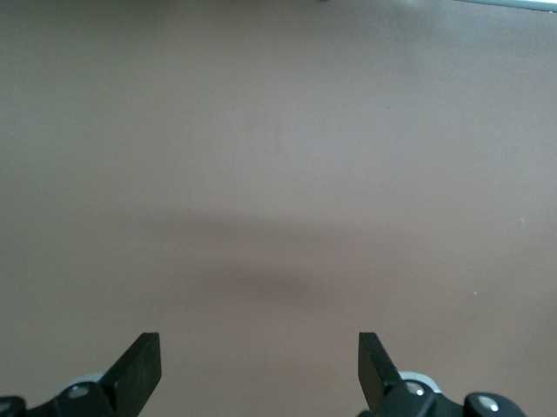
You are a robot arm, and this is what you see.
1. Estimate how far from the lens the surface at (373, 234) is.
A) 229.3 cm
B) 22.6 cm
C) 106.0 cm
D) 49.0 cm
D
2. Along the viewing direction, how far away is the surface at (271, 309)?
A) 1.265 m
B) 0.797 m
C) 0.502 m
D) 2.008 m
C
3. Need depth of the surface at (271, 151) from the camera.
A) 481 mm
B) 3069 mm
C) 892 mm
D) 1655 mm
A
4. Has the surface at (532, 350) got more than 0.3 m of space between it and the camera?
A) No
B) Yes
B
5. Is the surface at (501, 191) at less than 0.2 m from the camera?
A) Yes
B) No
B
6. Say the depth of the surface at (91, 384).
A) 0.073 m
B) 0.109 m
B
